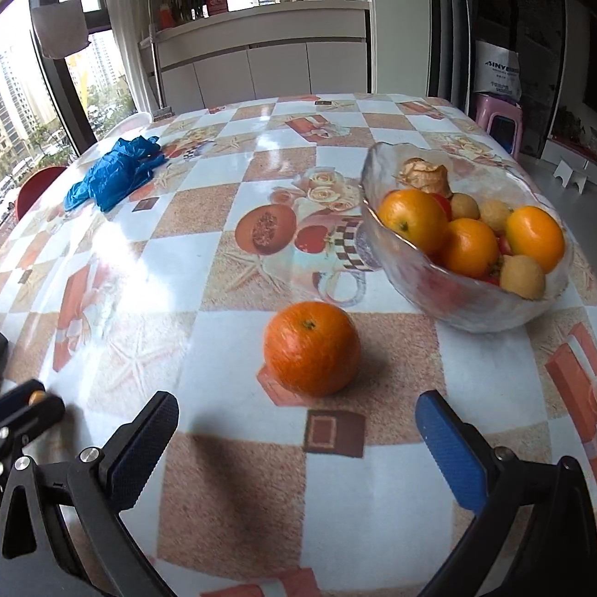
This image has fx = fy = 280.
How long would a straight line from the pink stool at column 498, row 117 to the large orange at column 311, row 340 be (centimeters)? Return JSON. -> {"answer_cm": 164.0}
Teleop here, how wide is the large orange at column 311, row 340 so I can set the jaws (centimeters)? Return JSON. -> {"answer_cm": 3.7}
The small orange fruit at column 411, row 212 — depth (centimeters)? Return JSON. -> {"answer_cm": 10.7}
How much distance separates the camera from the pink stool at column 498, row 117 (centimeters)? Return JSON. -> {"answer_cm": 88.7}
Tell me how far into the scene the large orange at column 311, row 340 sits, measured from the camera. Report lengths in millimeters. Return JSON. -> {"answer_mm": 99}
